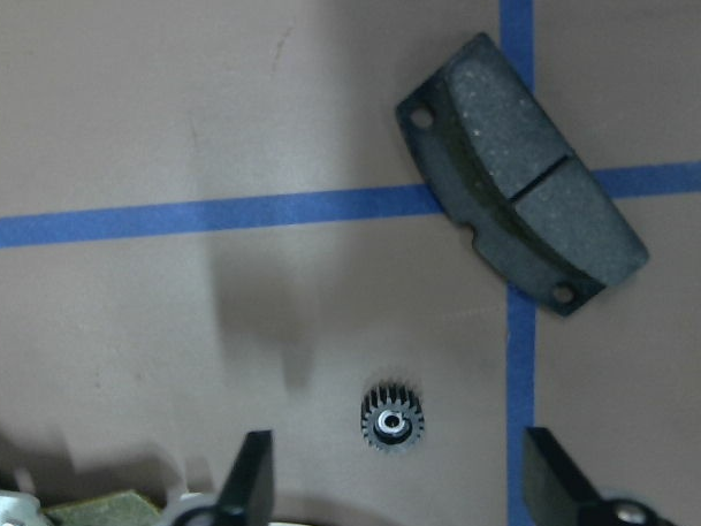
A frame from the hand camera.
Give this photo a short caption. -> Brake pad and small gear on a taped surface
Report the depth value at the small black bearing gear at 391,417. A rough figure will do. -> 18 centimetres
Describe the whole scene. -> A grey-brown surface is crossed by strips of blue tape, with a dark brake pad lying over them at the upper right. A small dark gear sits on its own near the lower middle, between two black gripper fingers reaching in from the bottom edge. Part of a greenish piece and some pale or metallic items show in the lower left corner, and soft shadows fall across the surface.
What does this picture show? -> It shows a dark brake pad and a small toothed gear lying on a grey-brown surface marked with blue tape, with black gripper fingers at the bottom edge.
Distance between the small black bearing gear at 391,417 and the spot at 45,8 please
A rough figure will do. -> 17 centimetres
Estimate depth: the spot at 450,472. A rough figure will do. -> 20 centimetres
